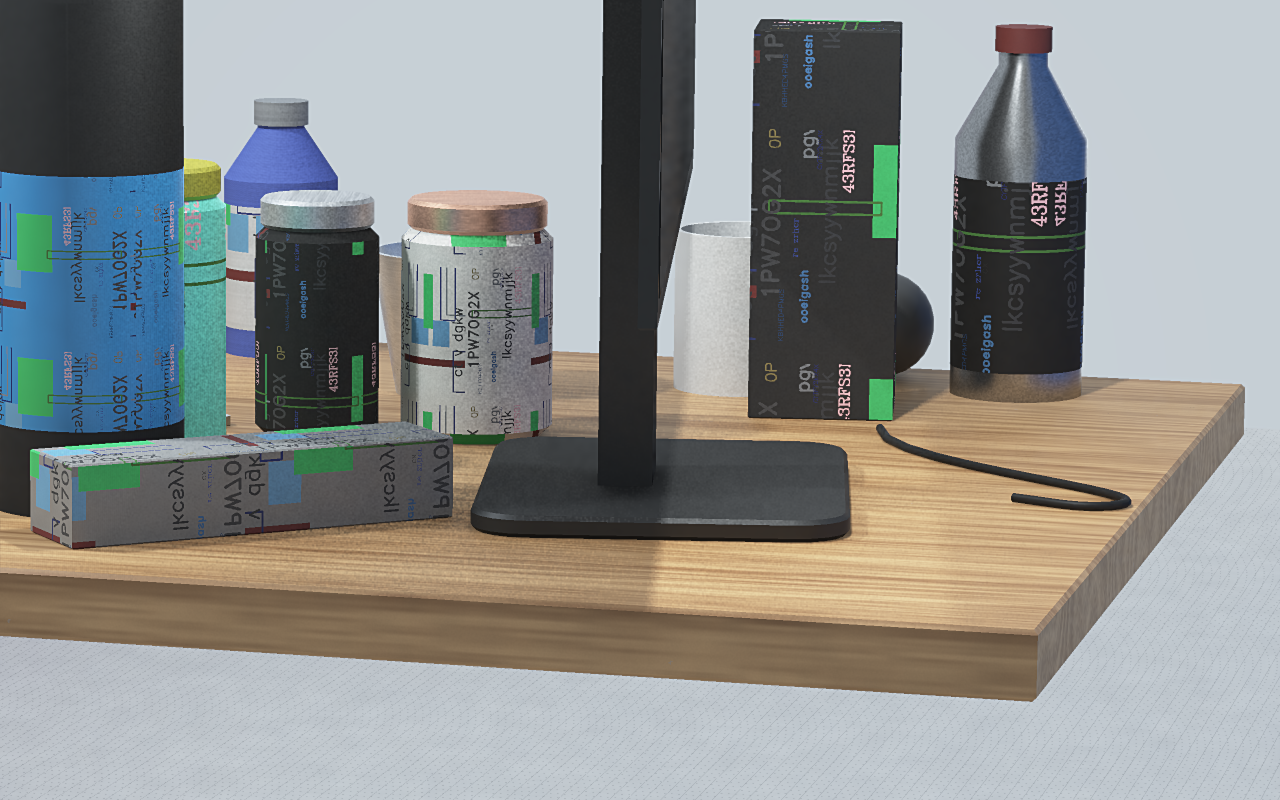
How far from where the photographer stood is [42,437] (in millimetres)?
2231

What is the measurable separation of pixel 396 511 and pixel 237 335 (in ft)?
1.691

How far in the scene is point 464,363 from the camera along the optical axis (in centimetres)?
244.0

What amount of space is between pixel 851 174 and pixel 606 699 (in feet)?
8.735

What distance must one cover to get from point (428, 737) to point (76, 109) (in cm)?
279.4

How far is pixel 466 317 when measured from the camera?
2.436 metres

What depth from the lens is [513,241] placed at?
243.7cm

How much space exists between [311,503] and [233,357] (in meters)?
0.524

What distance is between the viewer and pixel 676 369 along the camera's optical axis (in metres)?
2.636

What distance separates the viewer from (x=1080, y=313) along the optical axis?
261.9 cm

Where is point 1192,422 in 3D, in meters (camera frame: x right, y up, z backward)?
(0.283, -0.012, -2.548)

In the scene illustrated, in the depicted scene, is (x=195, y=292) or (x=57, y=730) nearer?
(x=195, y=292)

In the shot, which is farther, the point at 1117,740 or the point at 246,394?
the point at 1117,740

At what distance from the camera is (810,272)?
8.298 feet

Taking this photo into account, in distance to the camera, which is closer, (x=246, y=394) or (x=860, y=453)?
(x=860, y=453)

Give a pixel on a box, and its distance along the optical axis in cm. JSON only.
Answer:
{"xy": [240, 484], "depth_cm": 219.7}

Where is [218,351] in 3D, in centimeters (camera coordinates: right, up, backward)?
(-20.0, 2.3, -235.7)

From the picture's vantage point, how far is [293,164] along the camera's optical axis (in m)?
2.717
